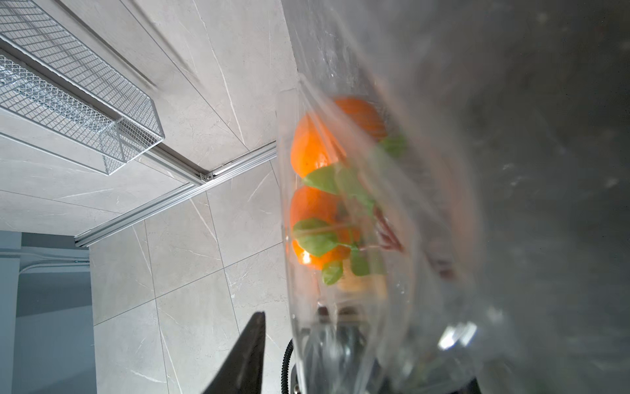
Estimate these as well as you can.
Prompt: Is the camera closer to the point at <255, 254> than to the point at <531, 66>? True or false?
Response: False

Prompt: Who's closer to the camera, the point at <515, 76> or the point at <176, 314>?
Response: The point at <515, 76>

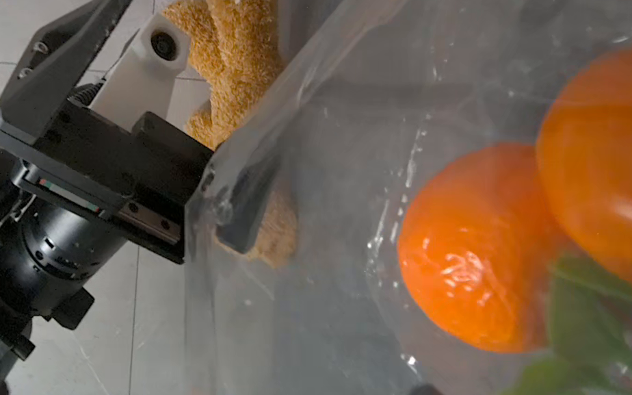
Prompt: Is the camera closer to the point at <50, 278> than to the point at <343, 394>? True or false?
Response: True

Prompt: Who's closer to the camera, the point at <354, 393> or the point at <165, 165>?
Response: The point at <165, 165>

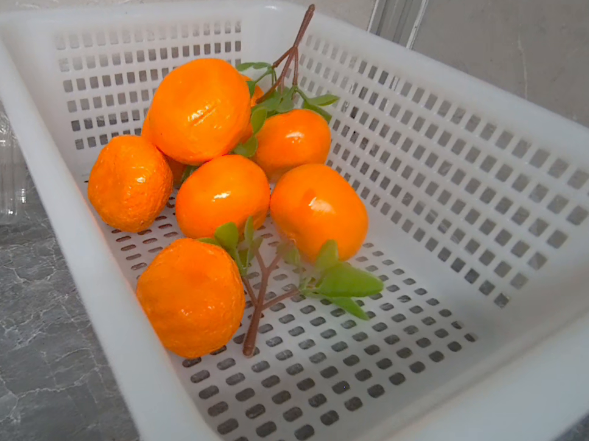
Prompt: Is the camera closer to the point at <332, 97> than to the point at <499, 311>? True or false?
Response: False

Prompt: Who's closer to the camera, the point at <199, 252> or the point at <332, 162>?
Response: The point at <199, 252>

